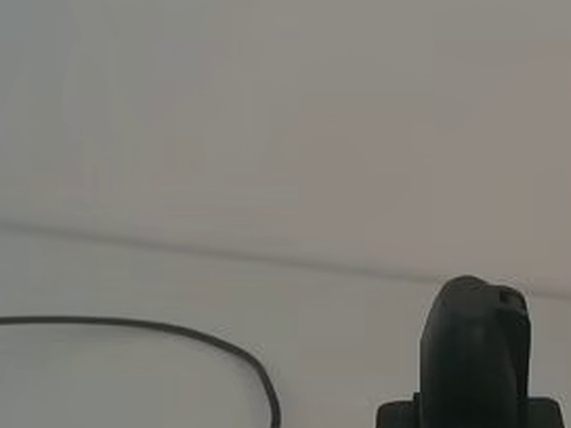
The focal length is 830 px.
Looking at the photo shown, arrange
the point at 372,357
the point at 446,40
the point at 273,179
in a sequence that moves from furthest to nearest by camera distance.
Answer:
the point at 273,179, the point at 446,40, the point at 372,357

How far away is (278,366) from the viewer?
1.436ft

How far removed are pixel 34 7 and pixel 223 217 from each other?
188 millimetres

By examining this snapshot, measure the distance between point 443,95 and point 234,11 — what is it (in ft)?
0.477

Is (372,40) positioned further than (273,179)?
No

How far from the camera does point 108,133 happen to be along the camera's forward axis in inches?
24.72

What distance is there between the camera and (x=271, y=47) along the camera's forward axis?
21.78 inches

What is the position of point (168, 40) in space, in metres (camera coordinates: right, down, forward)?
(-0.075, -0.114, 0.580)

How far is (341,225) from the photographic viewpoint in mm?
585

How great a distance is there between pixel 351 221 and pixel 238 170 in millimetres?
88

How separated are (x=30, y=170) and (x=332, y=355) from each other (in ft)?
1.072

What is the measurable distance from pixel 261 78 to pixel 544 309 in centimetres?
24.1

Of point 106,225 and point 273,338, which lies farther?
point 106,225

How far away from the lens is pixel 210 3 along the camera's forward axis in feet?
1.825

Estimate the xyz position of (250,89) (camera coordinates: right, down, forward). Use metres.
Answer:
(-0.021, -0.083, 0.572)

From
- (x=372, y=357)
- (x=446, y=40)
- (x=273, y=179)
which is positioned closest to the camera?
(x=372, y=357)

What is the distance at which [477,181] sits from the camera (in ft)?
1.759

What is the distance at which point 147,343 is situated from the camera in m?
0.468

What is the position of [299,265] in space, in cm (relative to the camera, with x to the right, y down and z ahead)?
(1.0, 3.4, 55.3)

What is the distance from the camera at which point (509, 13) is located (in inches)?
19.09

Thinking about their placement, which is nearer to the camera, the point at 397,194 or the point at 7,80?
the point at 397,194

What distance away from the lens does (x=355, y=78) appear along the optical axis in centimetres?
54.0

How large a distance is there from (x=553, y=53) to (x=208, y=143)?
0.810 feet
